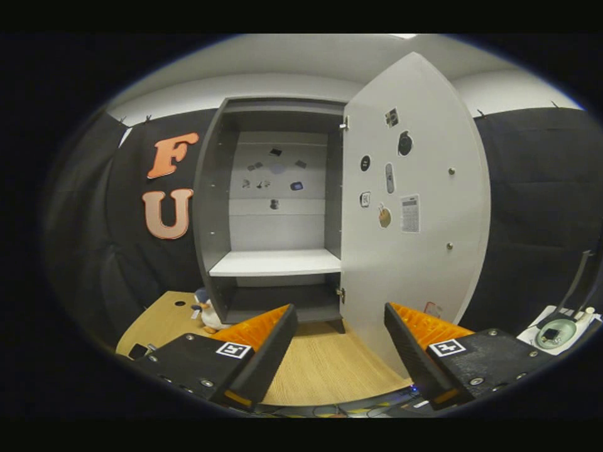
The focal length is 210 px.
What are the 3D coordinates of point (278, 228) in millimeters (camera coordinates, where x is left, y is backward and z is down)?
(92, -791, 10)

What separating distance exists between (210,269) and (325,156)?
644mm

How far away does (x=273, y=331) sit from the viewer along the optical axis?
0.338ft

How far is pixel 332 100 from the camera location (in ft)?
1.686

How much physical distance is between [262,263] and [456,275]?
1.769 feet

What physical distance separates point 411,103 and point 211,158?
0.491 m

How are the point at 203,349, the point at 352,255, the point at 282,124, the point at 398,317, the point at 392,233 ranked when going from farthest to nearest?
the point at 282,124
the point at 352,255
the point at 392,233
the point at 398,317
the point at 203,349

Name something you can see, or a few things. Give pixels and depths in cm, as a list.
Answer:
- cabinet (274, 263): 60.2 cm

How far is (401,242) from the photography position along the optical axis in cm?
25.8

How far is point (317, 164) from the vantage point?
0.789 metres

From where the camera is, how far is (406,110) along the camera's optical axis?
0.715ft

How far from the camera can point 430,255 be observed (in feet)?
0.639

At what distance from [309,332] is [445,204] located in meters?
0.600

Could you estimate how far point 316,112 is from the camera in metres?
0.527

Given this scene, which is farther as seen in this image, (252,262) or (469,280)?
(252,262)

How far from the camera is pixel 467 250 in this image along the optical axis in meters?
0.140

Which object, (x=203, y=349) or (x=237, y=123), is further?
(x=237, y=123)

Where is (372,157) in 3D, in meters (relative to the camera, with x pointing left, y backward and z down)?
(-0.127, -0.334, -0.147)
